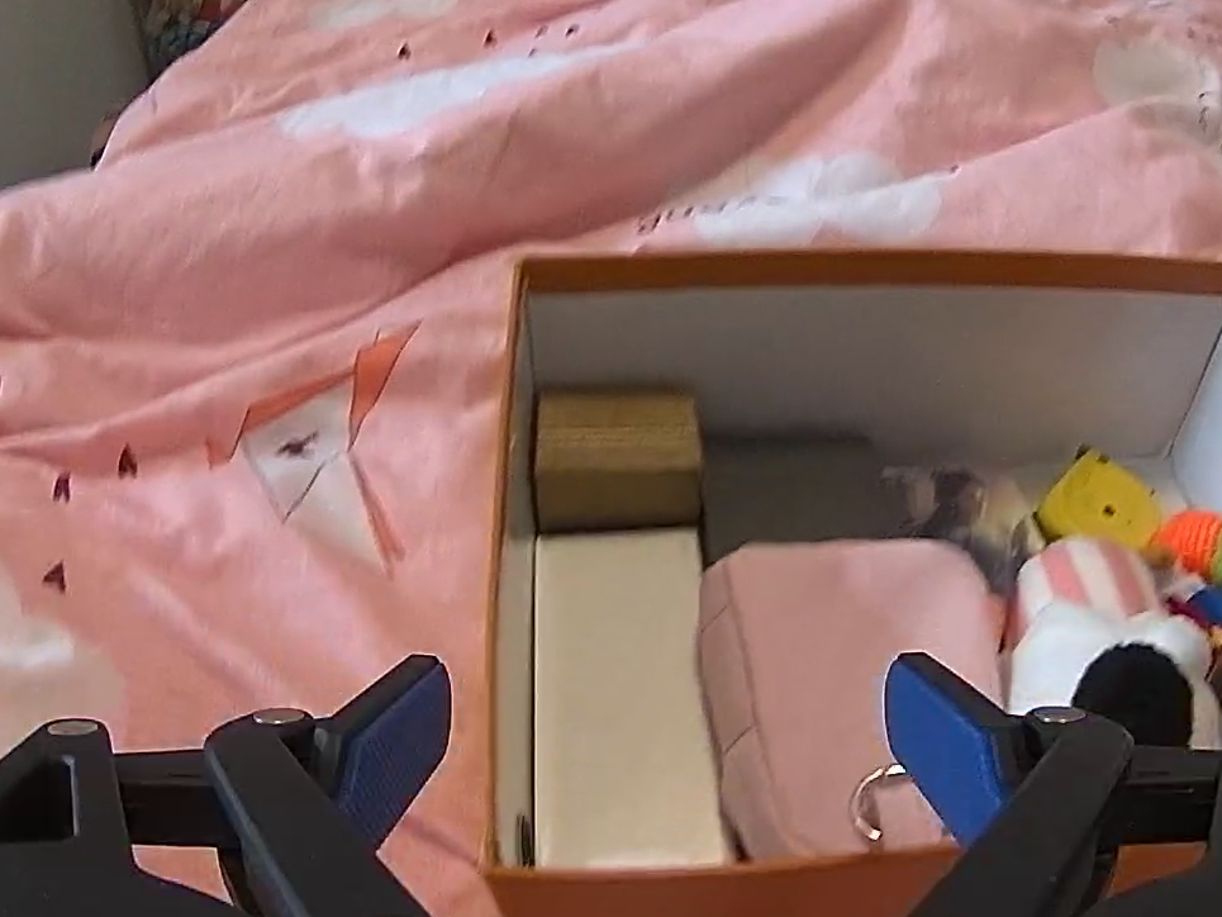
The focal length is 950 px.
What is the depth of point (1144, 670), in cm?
22.3
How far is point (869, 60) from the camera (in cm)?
52.7
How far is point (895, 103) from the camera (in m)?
0.51
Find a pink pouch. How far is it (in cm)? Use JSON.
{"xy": [831, 678], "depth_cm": 26.4}
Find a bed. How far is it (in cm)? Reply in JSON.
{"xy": [160, 308], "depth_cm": 42.9}
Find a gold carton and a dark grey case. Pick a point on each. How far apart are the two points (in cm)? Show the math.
Gold carton: pixel (616, 455), depth ≈ 33.5 cm
Dark grey case: pixel (794, 479), depth ≈ 36.1 cm
Difference in the image plane ≈ 6.8 cm
Depth difference = 36.1 − 33.5 = 2.6 cm
Straight-line distance = √(difference in the image plane² + depth difference²) = √(6.8² + 2.6²) = 7.3 cm
